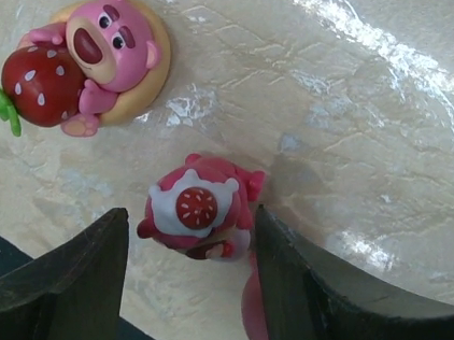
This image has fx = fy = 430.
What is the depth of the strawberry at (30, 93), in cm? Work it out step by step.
Physical size ≈ 2.7 cm
Opposite edges: (26, 120), (38, 45)
Size in the image = √((38 − 26)² + (120 − 45)²) = 76 px
Distance = focal length × physical size ÷ size in the image = 430 × 2.7 ÷ 76 = 15.3 cm
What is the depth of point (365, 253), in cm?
18.7
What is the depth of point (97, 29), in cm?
15.7
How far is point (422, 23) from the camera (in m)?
0.164
